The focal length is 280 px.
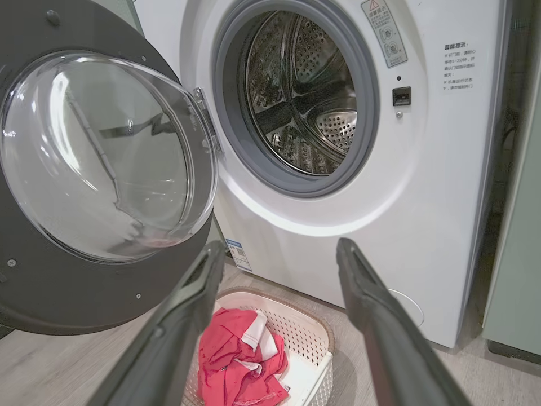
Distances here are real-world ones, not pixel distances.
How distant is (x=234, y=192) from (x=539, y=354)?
0.632 meters

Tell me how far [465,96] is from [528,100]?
0.059 m

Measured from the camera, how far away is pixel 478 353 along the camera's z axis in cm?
50.4

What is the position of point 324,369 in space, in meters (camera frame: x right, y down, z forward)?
(0.079, 0.241, 0.392)

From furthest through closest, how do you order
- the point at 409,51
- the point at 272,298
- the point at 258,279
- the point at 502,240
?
the point at 258,279 > the point at 272,298 > the point at 502,240 > the point at 409,51

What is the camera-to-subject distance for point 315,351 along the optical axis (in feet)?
1.723

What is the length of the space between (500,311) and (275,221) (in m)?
0.425

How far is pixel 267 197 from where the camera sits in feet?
2.045

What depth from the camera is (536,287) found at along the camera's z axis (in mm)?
353

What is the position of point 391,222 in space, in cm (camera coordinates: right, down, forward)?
(19.5, 3.2, 43.5)

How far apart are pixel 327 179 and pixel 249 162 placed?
0.183 meters

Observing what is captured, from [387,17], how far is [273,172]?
1.121 feet

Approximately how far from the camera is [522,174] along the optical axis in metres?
0.300

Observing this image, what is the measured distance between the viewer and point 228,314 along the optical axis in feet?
1.867

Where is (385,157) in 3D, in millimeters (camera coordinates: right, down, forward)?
(172, -68, 405)

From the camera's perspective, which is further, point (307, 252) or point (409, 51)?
point (307, 252)

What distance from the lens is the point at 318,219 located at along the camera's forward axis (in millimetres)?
560

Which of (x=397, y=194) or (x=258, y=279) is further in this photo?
(x=258, y=279)

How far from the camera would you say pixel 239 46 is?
1.637 feet

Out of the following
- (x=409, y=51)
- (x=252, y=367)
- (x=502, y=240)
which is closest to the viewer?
(x=409, y=51)

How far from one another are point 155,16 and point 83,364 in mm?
849

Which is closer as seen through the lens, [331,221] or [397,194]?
[397,194]

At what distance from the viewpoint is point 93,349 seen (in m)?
0.748
